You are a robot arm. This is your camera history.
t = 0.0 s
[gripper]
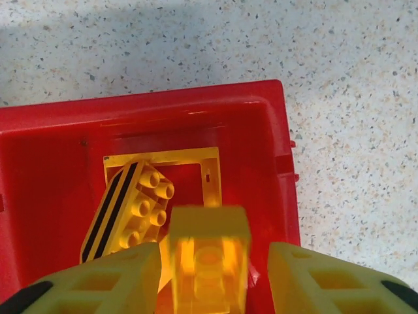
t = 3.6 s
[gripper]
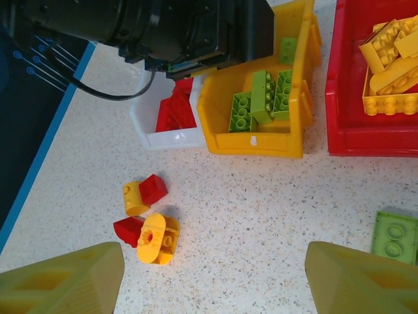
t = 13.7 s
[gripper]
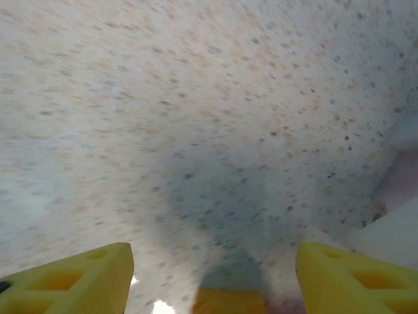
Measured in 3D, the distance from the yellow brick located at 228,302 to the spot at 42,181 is 11.9 cm.
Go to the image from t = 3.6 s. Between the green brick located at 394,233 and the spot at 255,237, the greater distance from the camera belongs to the spot at 255,237.
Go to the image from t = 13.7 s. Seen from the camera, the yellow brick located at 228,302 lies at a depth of 11.9 cm.
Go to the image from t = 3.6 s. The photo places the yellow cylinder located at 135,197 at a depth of 37.6 cm.
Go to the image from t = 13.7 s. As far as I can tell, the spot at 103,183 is 13.9 cm from the camera.
